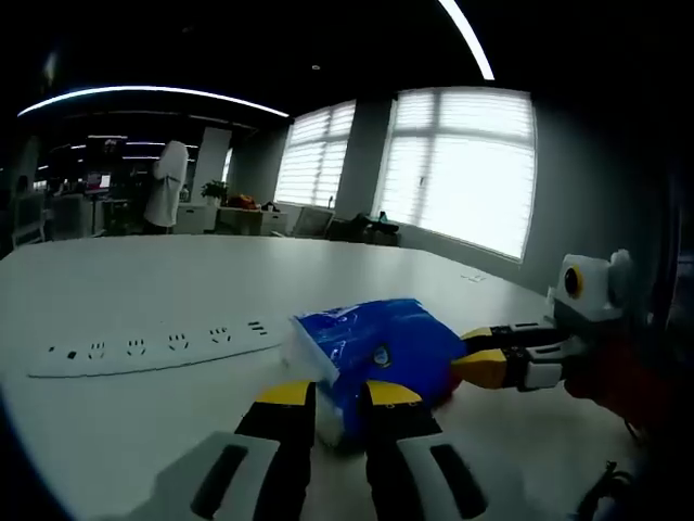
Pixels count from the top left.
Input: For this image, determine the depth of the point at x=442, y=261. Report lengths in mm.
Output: The point at x=442, y=261 sits about 1255 millimetres away.
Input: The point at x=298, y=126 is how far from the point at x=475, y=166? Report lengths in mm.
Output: Just about 3239 millimetres.
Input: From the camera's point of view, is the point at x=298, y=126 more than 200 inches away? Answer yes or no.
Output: no
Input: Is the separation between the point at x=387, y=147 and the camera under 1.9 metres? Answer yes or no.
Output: no
